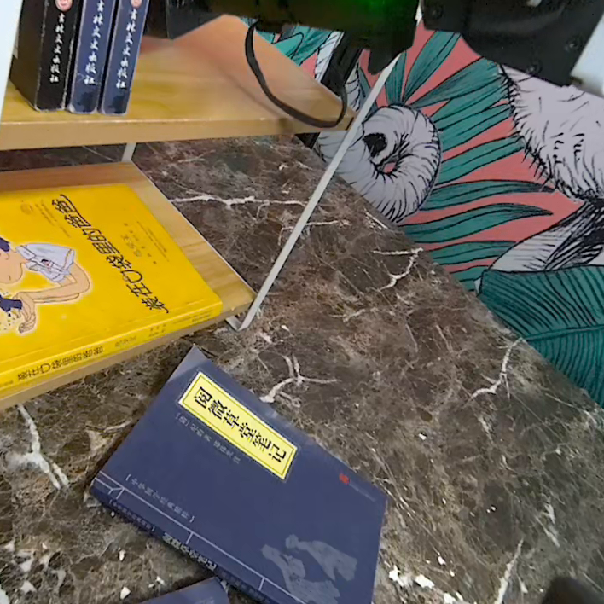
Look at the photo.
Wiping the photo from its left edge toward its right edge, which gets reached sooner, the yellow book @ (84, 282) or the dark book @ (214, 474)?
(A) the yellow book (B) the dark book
A
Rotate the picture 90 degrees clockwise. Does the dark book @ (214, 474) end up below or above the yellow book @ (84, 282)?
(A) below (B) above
A
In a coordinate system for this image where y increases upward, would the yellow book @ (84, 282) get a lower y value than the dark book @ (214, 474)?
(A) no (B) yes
A
